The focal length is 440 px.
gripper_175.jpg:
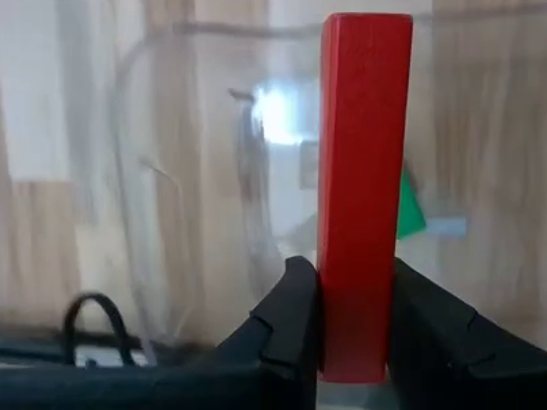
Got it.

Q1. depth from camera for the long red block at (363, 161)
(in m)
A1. 0.084

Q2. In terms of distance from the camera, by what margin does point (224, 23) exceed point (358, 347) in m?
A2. 0.155

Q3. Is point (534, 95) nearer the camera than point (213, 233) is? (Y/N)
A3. Y

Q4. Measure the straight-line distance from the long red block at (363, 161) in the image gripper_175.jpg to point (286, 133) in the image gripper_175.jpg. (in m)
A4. 0.173

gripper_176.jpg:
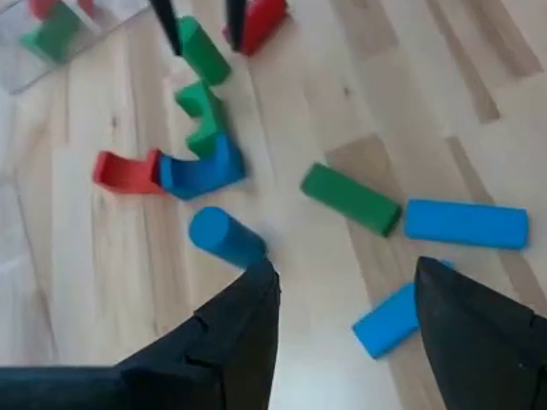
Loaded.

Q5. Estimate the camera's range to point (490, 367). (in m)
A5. 0.068

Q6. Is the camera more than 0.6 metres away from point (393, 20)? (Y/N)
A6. N

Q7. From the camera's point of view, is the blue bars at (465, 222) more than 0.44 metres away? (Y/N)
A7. N

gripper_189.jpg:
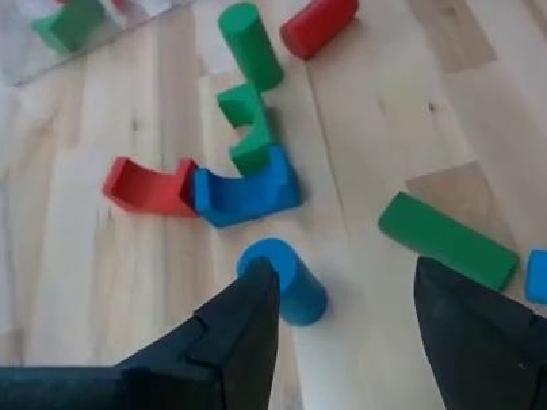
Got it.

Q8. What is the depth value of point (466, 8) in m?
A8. 0.322

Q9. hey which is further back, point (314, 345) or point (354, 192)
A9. point (354, 192)

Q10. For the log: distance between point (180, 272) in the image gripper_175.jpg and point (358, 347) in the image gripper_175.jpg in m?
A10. 0.210

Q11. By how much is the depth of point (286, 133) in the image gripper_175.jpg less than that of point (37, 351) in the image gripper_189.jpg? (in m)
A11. 0.039

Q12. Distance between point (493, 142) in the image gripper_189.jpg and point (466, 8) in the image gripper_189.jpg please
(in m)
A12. 0.125

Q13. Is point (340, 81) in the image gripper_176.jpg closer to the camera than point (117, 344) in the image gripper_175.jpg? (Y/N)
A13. N

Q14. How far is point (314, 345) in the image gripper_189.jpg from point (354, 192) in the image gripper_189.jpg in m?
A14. 0.097

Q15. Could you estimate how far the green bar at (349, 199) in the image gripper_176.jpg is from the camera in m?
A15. 0.313

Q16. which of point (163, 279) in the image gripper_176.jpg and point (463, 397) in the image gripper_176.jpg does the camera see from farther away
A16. point (163, 279) in the image gripper_176.jpg

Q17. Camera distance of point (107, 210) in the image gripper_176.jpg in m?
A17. 0.406

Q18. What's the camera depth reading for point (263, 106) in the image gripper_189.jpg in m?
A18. 0.303

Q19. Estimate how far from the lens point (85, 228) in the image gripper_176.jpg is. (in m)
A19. 0.407

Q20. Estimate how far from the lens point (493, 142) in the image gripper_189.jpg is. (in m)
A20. 0.265

